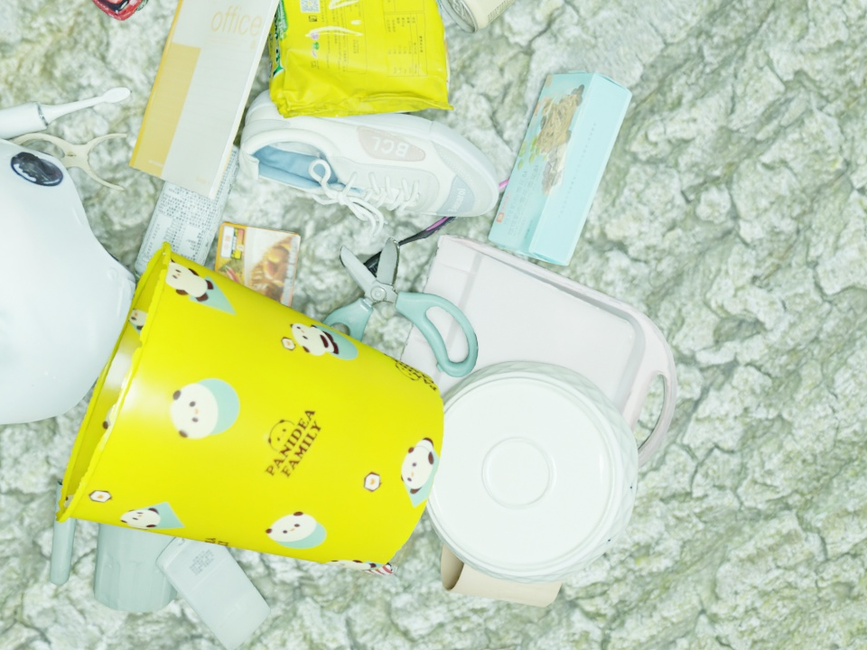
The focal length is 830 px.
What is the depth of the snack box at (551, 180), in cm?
77.9
